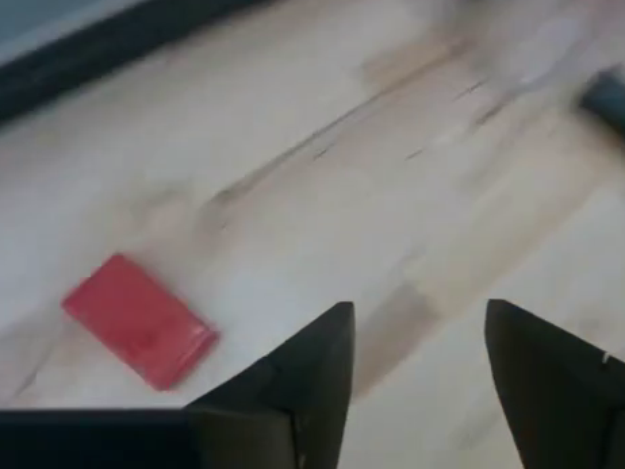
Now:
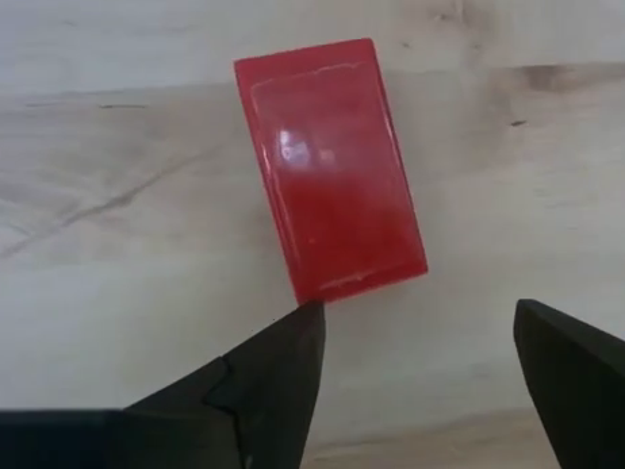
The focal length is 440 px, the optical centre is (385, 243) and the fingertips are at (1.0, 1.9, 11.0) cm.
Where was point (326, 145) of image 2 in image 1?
[123, 304]
